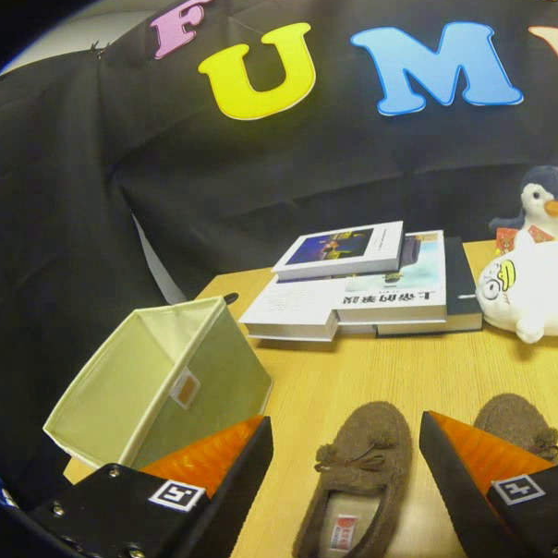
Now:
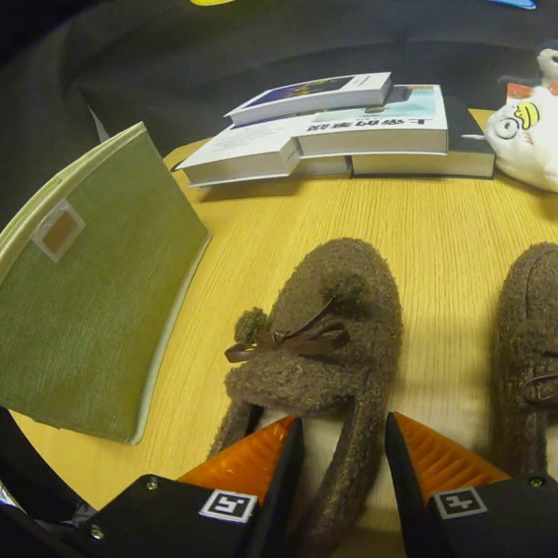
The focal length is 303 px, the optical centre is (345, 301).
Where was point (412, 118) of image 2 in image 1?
[420, 291]
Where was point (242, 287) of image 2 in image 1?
[304, 422]
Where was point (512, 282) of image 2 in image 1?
[478, 421]
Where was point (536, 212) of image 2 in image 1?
[512, 355]
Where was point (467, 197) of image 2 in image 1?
[461, 351]
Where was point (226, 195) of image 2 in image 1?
[281, 346]
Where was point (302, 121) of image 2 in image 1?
[337, 287]
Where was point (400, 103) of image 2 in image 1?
[411, 267]
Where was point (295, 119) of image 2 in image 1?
[330, 283]
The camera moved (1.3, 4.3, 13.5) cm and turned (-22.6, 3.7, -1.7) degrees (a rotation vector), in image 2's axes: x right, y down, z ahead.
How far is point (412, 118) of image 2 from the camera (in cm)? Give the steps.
Match in image 1: (420, 291)
Lens distortion: too large to triangulate
Depth by eye ≈ 26.1 cm
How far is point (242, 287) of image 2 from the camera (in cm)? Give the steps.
Match in image 1: (304, 422)
Lens distortion: too large to triangulate
Depth by eye ≈ 26.0 cm
